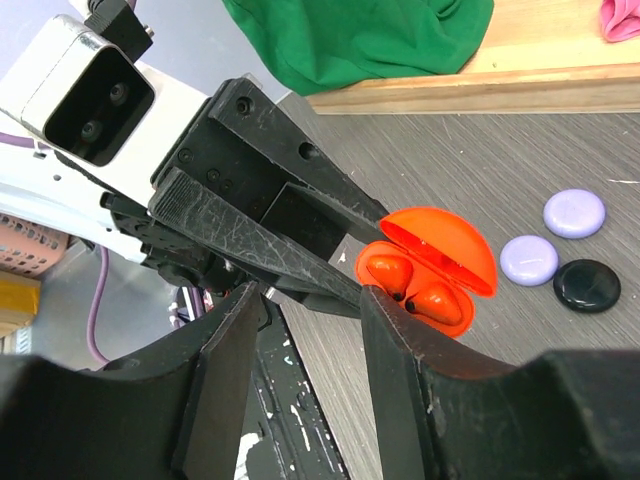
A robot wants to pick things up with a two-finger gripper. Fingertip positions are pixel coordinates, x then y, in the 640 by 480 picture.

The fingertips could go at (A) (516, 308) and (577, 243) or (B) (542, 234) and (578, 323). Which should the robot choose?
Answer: B

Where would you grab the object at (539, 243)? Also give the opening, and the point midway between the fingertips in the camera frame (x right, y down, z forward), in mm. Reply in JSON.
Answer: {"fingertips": [[537, 302], [573, 250]], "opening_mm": 60, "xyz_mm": [223, 29, 361]}

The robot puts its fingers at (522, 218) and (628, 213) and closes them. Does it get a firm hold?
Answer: Yes

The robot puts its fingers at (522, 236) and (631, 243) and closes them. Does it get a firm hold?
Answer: No

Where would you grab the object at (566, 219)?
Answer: [[532, 212], [617, 223]]

